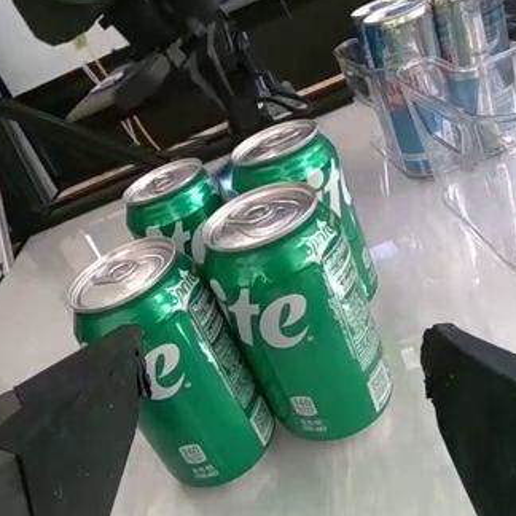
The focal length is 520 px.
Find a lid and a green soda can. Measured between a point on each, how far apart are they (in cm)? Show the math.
Lid: pixel (121, 276), depth ≈ 22.8 cm
Green soda can: pixel (287, 153), depth ≈ 28.6 cm
Offset in the image plane ≈ 10.2 cm
Depth offset = 28.6 − 22.8 = 5.8 cm
Straight-line distance = √(offset in the image plane² + depth offset²) = √(10.2² + 5.8²) = 11.7 cm
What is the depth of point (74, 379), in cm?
7.8
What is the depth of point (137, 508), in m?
0.280
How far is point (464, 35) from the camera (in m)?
0.407
